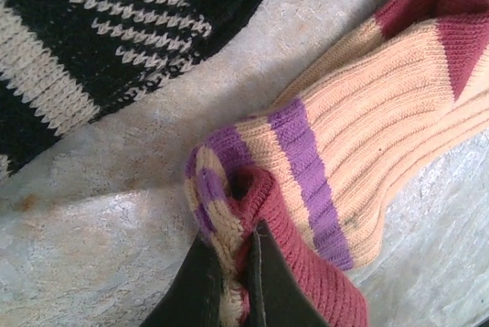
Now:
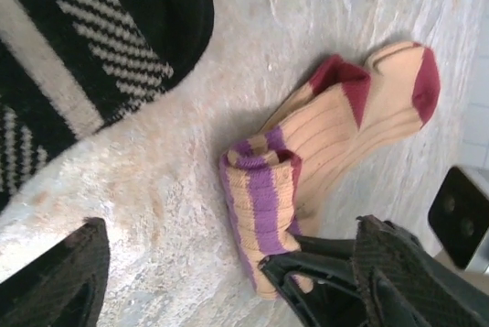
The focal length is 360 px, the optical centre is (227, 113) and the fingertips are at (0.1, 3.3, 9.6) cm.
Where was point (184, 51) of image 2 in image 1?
out of view
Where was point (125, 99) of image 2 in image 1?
[133, 75]
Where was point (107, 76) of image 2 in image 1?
[99, 37]
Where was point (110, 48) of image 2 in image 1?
out of view
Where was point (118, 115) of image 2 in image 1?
[126, 96]
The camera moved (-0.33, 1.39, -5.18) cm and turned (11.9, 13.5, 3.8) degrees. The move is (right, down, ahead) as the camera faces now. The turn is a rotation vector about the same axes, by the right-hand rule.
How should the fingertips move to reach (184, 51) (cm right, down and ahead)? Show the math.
Same point in image 1: out of view, so can't triangulate
Estimated depth ≈ 12.9 cm
Right of the camera = (x − centre x) × depth / focal length = (184 − 227) × 12.9 / 360 = -1.5 cm
Down from the camera = (y − centre y) × depth / focal length = (51 − 113) × 12.9 / 360 = -2.2 cm
From the fingertips = (right, down, depth) − fingertips = (-1.5, -2.2, 12.9) − (0.1, 3.3, 9.6) = (-1.6, -5.5, 3.3) cm
Between the fingers? no
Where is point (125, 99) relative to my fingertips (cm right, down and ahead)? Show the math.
Same point in image 1: (133, 75)
Lens distortion: small
Corrected for the turn = (133, 75) rotated by (-11.9, -13.5, -3.8) degrees = (34, 160)
Shift in x = 34 − 125 = -91 px
Pixels from centre = 34 − 227 = -193 px
Depth = (focal length × move right − pixels from centre × move ahead) / shift = (360 × (-0.33) − (-193) × (-5.18)) / (-91) = (-118.8 − 999.74) / (-91) = -1118.54 / (-91) = 12.3 cm
Right of the camera = (x − centre x) × depth / focal length = (125 − 227) × 12.3 / 360 = -3.5 cm
Down from the camera = (y − centre y) × depth / focal length = (99 − 113) × 12.3 / 360 = -0.5 cm
From the fingertips = (right, down, depth) − fingertips = (-3.5, -0.5, 12.3) − (0.1, 3.3, 9.6) = (-3.6, -3.8, 2.7) cm
Between the fingers? no
